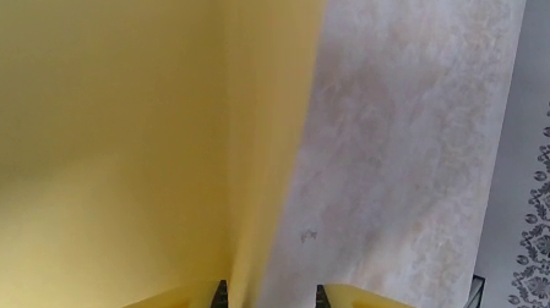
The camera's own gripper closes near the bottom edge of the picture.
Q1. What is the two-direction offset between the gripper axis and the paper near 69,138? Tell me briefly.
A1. I'd say 5.0 centimeters left and 1.9 centimeters up.

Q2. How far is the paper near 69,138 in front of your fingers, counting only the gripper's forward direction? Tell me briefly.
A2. Something like 3.5 centimeters.

